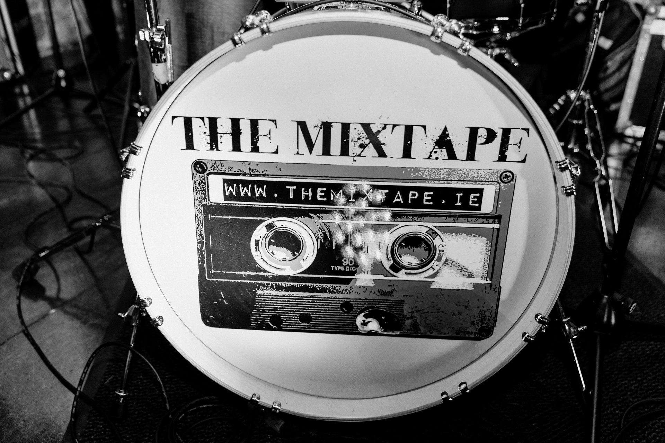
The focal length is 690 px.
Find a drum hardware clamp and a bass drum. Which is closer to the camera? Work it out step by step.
Drum hardware clamp: pixel (449, 28), depth: about 77.6 cm
Bass drum: pixel (348, 215), depth: about 88.5 cm
Depths: 77.6 < 88.5
Closer: drum hardware clamp
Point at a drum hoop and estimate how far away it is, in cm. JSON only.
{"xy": [320, 401], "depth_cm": 96.0}
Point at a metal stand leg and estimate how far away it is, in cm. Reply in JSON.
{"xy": [132, 339], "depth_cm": 102.4}
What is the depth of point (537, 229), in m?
0.88
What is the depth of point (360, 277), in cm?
92.0
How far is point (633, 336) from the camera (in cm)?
116.7
